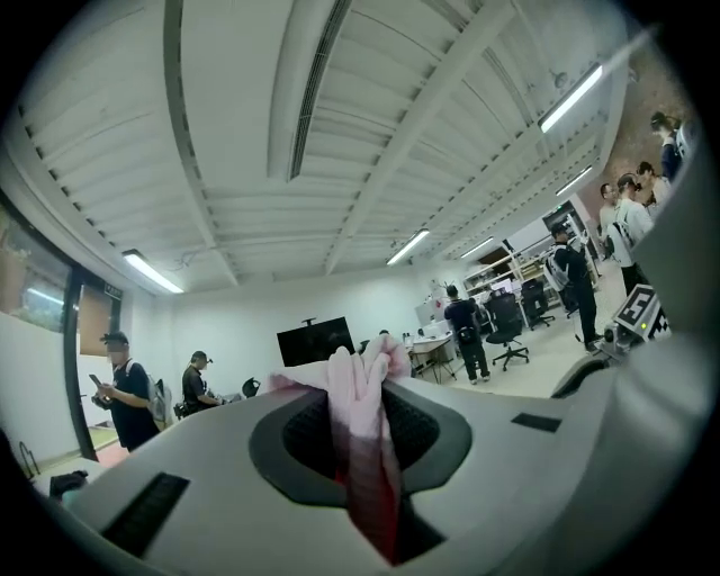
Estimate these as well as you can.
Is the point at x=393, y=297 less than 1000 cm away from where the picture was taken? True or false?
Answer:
true
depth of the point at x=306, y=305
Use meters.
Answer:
3.299 m
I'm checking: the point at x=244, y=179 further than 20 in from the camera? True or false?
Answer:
true
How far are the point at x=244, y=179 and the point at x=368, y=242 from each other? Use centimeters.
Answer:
252.4 cm
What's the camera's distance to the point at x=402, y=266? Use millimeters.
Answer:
4804 mm
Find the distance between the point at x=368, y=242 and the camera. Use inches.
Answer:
129.9 in
